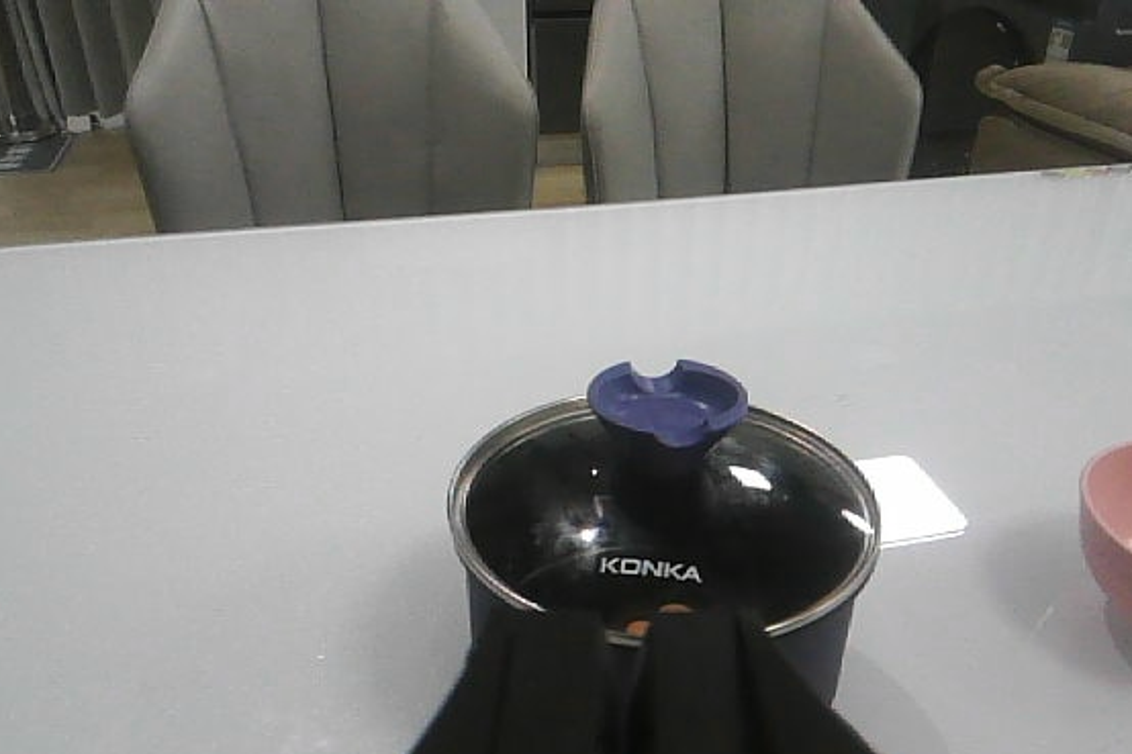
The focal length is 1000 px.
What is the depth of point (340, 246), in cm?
84.5
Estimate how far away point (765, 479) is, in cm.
41.0
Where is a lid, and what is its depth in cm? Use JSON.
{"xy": [564, 509], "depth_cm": 38.7}
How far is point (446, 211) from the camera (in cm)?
133.1
